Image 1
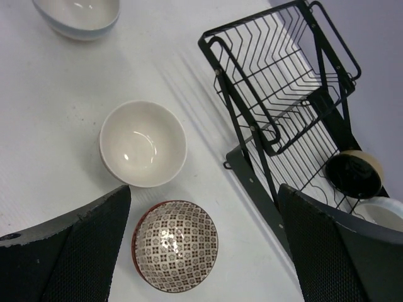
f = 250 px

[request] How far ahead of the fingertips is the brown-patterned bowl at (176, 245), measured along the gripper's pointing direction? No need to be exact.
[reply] 4 cm
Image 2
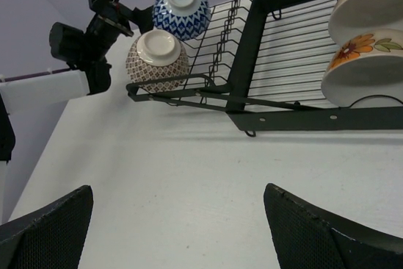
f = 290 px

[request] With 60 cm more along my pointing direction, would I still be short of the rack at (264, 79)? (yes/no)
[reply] No
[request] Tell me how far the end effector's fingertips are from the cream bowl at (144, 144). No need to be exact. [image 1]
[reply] 26 cm
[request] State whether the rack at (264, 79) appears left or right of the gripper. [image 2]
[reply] Right
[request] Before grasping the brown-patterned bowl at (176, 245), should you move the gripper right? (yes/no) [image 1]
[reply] No
